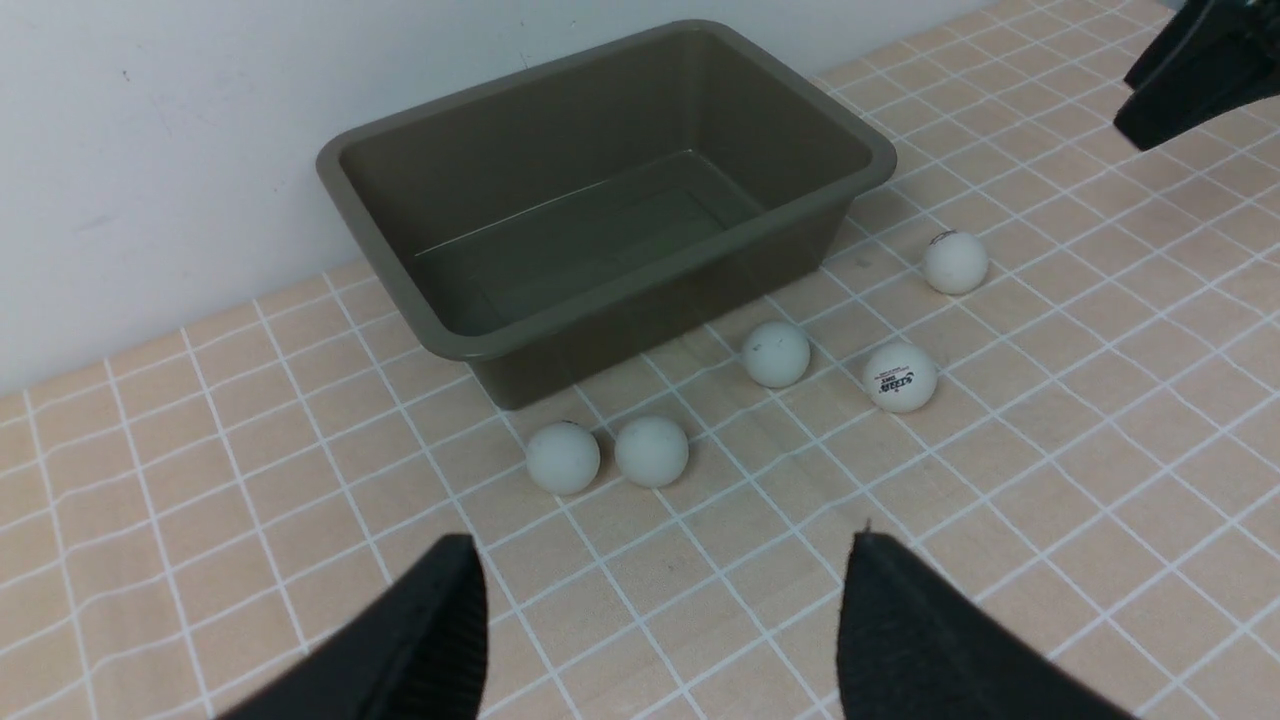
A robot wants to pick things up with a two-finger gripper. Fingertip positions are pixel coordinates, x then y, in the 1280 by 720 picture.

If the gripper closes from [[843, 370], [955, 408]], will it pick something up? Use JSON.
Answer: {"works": true}

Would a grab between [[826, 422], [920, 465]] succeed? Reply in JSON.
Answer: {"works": false, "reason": "misses"}

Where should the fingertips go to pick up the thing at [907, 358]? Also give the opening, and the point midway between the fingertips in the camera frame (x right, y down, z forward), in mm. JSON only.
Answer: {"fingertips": [[840, 371], [953, 419]], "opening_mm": 69, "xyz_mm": [144, 13, 521]}

